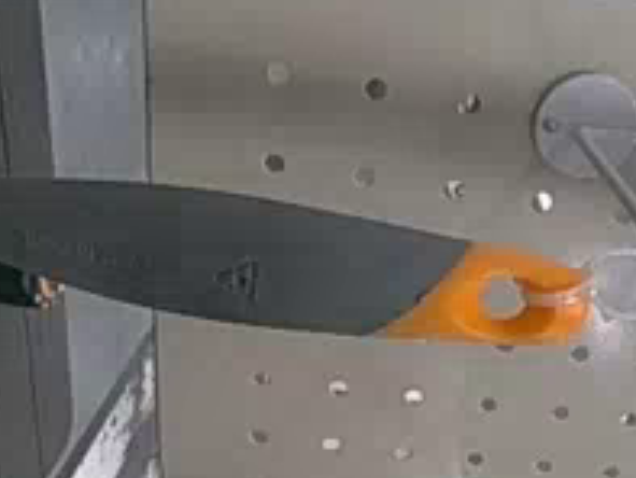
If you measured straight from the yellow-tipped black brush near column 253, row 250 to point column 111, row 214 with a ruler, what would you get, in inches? About 0.9 inches
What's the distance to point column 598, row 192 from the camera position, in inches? About 8.6 inches
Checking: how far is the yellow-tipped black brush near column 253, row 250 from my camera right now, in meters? About 0.120 meters
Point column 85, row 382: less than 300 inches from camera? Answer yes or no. Yes
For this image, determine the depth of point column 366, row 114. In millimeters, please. About 218 millimeters
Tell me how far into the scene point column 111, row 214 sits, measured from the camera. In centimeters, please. About 12.3 centimeters
